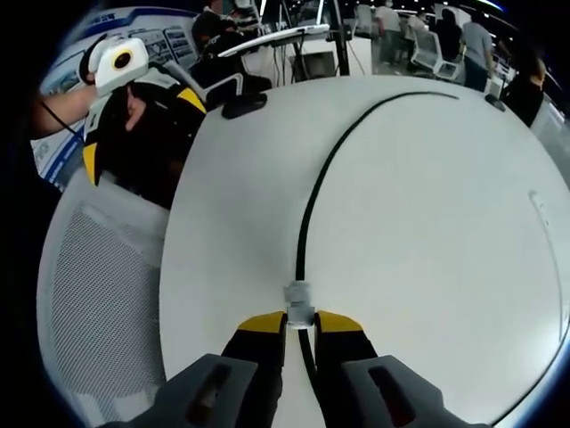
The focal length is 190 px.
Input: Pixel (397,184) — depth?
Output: 177 millimetres.
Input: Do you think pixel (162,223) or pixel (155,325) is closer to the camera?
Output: Pixel (155,325).
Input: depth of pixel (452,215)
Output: 145 millimetres.
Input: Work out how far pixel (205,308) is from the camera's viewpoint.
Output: 150 millimetres.
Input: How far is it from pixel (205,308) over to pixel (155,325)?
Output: 119 millimetres.
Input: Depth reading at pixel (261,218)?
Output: 188 millimetres.
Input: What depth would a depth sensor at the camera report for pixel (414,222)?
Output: 153 millimetres.
